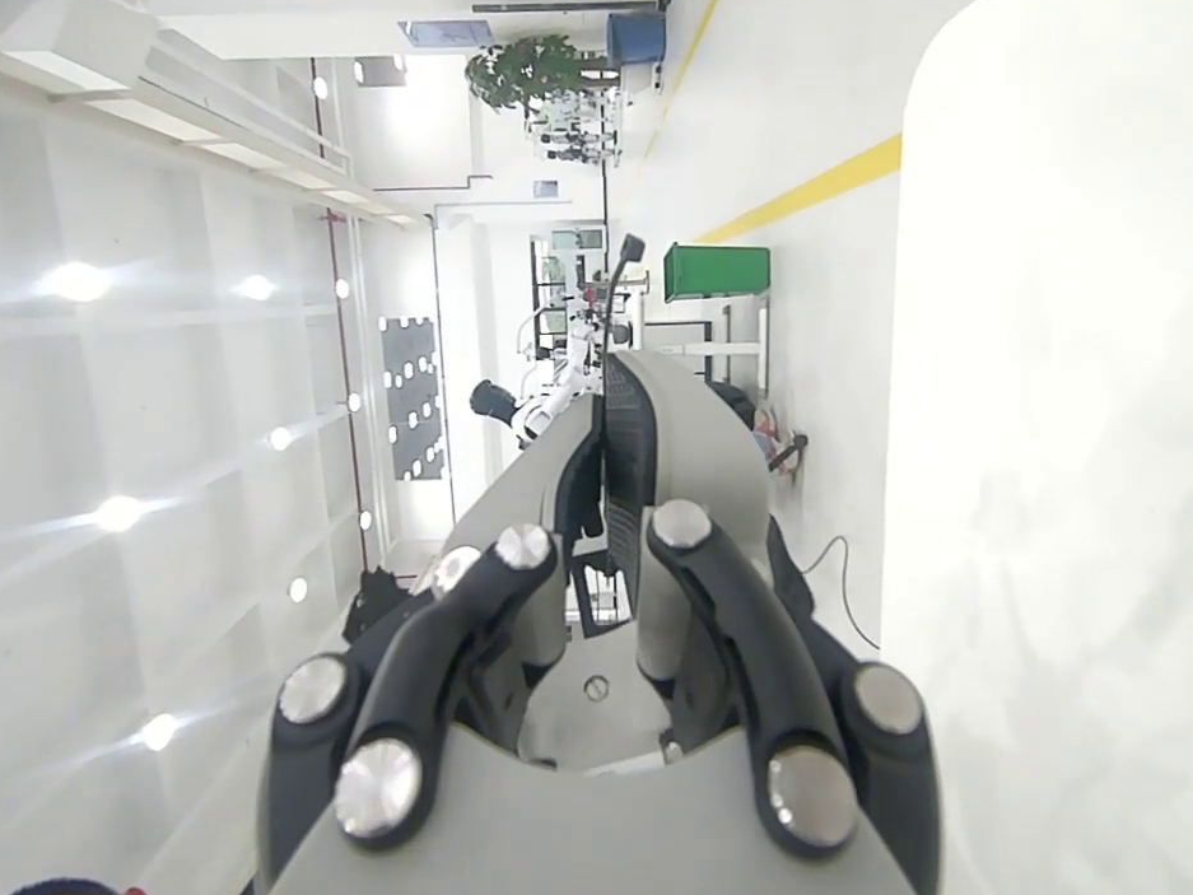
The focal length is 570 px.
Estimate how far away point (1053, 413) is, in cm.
27.9
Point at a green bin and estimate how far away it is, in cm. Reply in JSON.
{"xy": [695, 270], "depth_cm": 254.7}
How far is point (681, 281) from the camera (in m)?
2.554
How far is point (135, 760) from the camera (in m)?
4.130
